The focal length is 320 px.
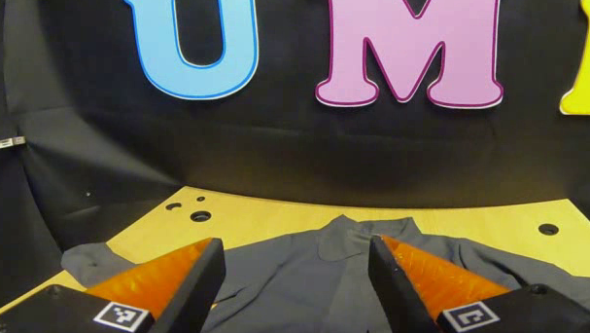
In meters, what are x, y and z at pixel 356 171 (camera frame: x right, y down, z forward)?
(0.133, 0.016, 0.676)

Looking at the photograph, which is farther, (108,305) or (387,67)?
(387,67)

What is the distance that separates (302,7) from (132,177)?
749mm

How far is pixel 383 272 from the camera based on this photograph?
0.429ft

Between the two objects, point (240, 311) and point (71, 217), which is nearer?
point (240, 311)

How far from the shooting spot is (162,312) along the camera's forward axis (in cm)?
9.0

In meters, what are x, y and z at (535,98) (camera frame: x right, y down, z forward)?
(0.473, -0.120, 0.467)

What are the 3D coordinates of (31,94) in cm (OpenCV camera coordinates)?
(-78.4, -18.1, 65.6)

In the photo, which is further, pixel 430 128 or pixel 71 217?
pixel 71 217

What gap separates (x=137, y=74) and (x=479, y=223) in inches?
35.15

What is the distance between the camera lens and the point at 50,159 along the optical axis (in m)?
0.737

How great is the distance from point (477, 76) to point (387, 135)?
0.722 ft

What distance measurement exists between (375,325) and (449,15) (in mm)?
578

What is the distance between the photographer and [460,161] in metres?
0.594

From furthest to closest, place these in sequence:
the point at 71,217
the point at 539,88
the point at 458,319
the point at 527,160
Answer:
1. the point at 71,217
2. the point at 527,160
3. the point at 539,88
4. the point at 458,319

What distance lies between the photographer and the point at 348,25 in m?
0.475

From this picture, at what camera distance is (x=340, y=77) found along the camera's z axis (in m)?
0.536

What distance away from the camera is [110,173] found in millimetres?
844

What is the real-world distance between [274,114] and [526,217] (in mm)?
670

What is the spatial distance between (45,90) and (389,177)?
97.6 cm

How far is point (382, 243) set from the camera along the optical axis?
0.149m

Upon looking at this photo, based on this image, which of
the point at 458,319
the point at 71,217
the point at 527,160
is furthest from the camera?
the point at 71,217

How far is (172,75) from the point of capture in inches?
23.83
